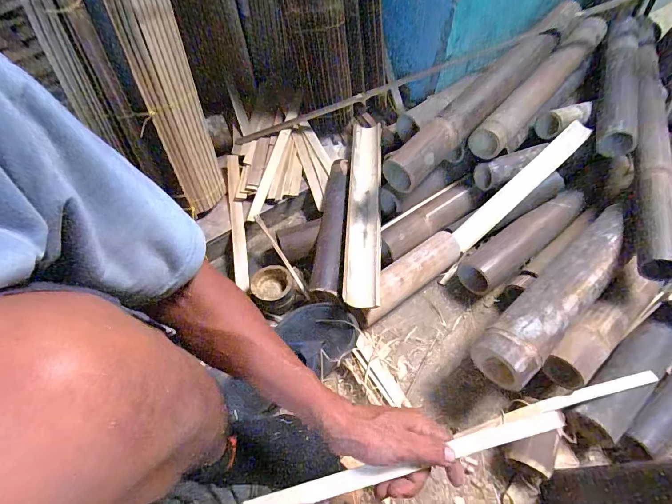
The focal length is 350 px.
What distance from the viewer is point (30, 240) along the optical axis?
171 mm

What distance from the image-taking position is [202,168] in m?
0.693

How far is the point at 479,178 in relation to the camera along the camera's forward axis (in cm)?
74.5

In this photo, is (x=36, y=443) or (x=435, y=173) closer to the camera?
(x=36, y=443)

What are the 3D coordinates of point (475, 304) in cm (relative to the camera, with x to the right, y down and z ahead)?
(27.4, 10.3, 69.9)

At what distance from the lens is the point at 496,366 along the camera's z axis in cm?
55.5

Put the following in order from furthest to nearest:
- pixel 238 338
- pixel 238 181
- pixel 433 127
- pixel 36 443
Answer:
1. pixel 238 181
2. pixel 433 127
3. pixel 238 338
4. pixel 36 443

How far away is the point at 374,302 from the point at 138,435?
0.482 meters

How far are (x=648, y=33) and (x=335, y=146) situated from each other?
0.799m

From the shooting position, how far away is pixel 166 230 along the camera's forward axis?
0.286 metres

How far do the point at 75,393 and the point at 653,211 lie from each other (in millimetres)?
758

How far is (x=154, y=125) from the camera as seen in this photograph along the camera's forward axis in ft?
1.882

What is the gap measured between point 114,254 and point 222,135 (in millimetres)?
626

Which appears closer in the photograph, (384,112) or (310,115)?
(310,115)

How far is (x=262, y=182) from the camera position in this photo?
2.450 ft

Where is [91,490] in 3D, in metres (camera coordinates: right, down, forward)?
(-0.089, 0.087, 0.129)

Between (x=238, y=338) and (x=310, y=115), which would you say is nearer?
(x=238, y=338)

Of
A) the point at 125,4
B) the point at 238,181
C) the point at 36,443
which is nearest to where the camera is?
the point at 36,443

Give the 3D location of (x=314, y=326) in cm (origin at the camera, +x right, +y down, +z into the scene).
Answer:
(-3.7, 13.1, 62.3)

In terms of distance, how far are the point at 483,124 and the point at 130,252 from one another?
693mm

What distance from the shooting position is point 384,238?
704mm

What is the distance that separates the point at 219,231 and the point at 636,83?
3.114 ft

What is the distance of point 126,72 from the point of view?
0.526 m
